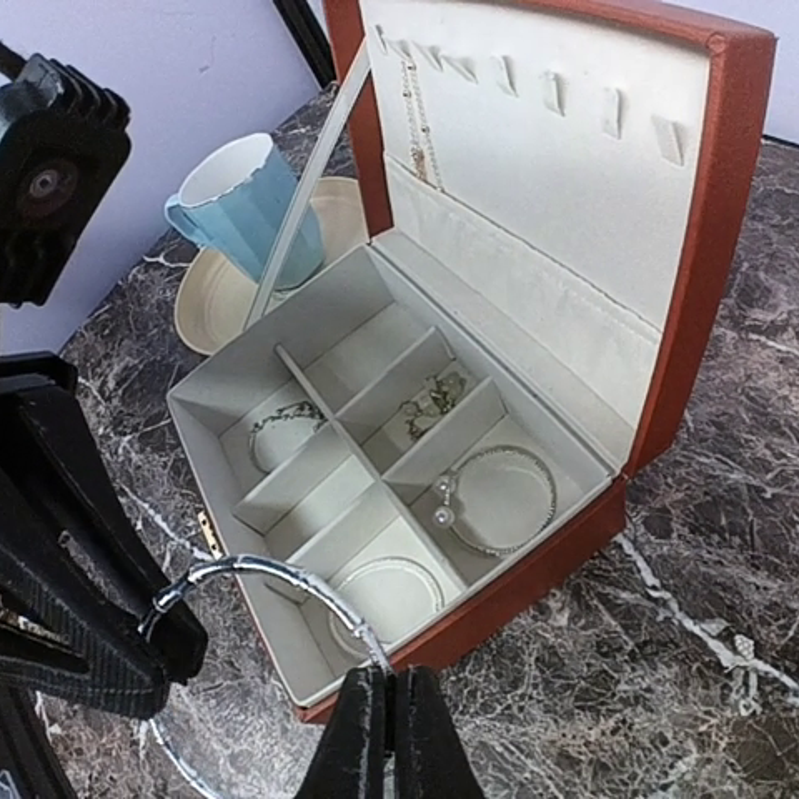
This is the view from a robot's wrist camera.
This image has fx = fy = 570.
| gripper lateral delta to the box @ column 556, row 150 | 6.1 centimeters right. |
| the blue mug @ column 230, row 203 left-right relation to gripper | Left. |
| the box @ column 556, row 150 forward distance from tips along the tool axis | 14.8 centimeters. |
| fingers-to-blue mug @ column 230, row 203 vertical offset, tool frame | 5.1 centimeters up. |
| the blue mug @ column 230, row 203 camera depth | 36.5 centimeters. |
